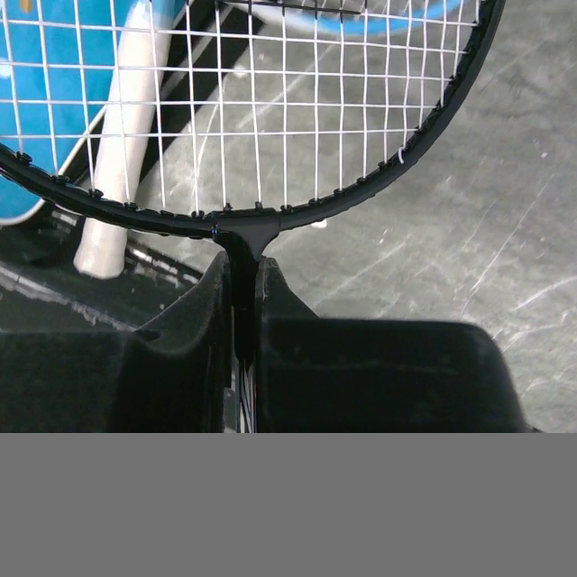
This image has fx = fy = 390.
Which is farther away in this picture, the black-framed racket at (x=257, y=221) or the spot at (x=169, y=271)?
the spot at (x=169, y=271)

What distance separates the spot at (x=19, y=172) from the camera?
Maybe 9.7 centimetres.

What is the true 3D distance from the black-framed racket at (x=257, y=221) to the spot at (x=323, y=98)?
It comes to 13.7 centimetres.

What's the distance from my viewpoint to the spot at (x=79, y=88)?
22.2 centimetres, roughly.

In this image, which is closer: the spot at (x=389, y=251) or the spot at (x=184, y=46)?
The spot at (x=184, y=46) is the nearer one.

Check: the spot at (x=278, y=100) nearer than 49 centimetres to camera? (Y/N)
Y

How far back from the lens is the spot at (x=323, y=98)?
The depth is 23.4 centimetres.

